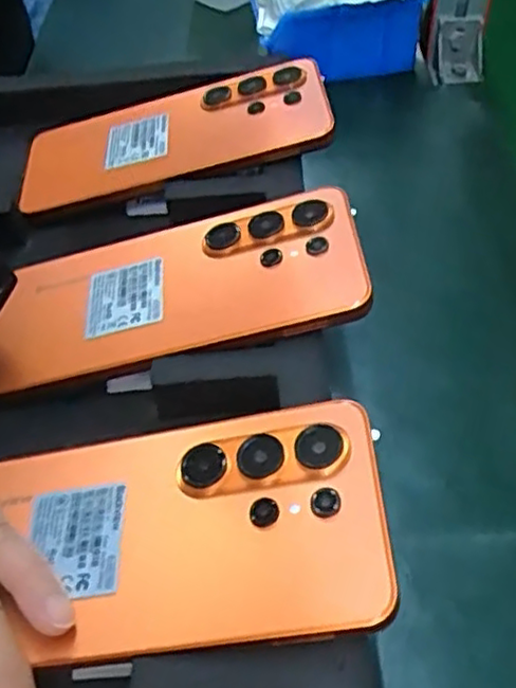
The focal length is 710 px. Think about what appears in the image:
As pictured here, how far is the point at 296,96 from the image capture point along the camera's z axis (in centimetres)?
38.2

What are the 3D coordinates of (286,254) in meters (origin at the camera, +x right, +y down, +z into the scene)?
(0.012, -0.038, 0.303)

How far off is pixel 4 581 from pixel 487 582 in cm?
20.3

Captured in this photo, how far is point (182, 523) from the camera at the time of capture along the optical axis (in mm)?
234

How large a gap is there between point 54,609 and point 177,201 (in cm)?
20.9

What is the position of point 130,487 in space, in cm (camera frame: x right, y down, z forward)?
(-4.4, 5.0, 24.6)

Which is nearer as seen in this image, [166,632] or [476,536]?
[166,632]

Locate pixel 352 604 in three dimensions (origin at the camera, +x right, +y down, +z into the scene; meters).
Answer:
(0.027, 0.074, 0.203)

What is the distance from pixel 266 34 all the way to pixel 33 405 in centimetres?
40.7

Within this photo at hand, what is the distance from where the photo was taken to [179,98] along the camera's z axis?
40.9 centimetres

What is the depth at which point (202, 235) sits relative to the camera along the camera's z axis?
0.33 metres

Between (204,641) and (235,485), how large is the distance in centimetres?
5.0

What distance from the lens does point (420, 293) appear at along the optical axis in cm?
43.7

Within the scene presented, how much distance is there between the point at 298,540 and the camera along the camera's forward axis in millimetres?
220

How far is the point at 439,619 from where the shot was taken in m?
0.30

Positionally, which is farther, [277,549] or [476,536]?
[476,536]

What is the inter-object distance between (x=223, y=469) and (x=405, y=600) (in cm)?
12.5

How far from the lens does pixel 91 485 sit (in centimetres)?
25.1

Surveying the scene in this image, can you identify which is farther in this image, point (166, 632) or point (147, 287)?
point (147, 287)

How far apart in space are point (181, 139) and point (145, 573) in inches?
9.75

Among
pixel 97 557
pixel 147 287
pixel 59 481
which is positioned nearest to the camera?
pixel 97 557

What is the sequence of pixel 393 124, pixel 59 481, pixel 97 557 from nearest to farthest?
1. pixel 97 557
2. pixel 59 481
3. pixel 393 124

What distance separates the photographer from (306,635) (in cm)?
20.2
